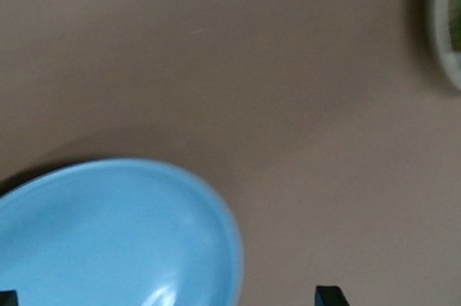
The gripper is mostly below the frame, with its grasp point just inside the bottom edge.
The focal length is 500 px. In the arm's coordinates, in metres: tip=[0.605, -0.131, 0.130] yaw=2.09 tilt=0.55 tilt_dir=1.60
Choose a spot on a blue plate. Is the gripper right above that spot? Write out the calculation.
Blue plate: pixel (95, 273)
Going straight down, the gripper lands at: (73, 164)
Gap right in the picture ≈ 0.008 m
Gap up in the picture ≈ -0.081 m
Picture right, in the arm's axes = (cos(yaw), sin(yaw)) = (cos(2.09), sin(2.09)) = (-0.496, 0.868)
Picture up, in the arm's axes = (-sin(yaw), cos(yaw)) = (-0.868, -0.496)
Move = gap right × picture right + gap up × picture up = 0.008 × (-0.496, 0.868) + (-0.081) × (-0.868, -0.496) = (0.066, 0.047) m
New position = tip + move = (0.605, -0.131) + (0.066, 0.047) = (0.671, -0.084) m
Length of the move = √(0.066² + 0.047²) = 0.081 m
Lined up (within 0.02 m)? 0.081 ≥ 0.02, so no
